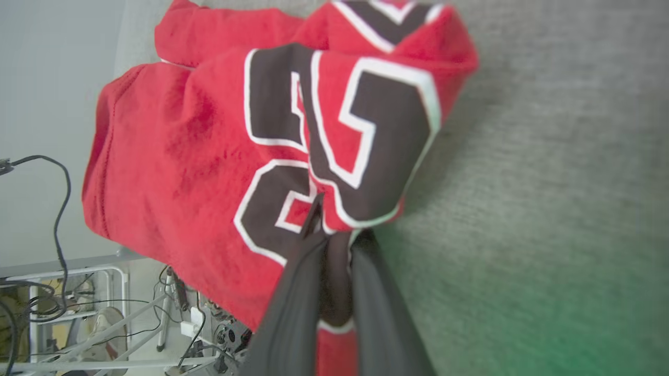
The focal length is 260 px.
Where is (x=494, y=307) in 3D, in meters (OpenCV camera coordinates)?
(0.047, 0.035, 0.072)

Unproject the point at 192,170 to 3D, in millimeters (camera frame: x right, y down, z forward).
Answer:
(-69, -7, 124)

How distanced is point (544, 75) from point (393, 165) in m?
0.043

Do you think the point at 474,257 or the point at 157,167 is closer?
the point at 474,257

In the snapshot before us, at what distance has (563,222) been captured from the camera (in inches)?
2.39

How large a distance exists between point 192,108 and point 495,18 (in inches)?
5.07

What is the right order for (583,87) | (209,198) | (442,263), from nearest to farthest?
(583,87) → (442,263) → (209,198)

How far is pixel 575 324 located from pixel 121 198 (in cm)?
21.7

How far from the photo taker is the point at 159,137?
13.0 centimetres

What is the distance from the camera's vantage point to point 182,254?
0.413 ft

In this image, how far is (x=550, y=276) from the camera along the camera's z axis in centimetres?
6.3

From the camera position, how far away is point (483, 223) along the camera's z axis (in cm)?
7.2

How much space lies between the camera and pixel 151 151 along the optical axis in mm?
137

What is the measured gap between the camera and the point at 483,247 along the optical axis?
7.2 cm

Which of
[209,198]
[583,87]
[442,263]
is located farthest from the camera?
[209,198]

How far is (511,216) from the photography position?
6.7 cm

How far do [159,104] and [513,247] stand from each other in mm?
173

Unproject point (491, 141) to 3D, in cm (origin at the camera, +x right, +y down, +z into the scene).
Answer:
(4.3, -1.2, 6.9)

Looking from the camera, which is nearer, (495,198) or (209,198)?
(495,198)

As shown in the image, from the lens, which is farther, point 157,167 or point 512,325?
point 157,167

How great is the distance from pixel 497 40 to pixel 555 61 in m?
0.015

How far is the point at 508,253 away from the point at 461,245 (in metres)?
0.012

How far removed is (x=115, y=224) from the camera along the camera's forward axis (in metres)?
0.162
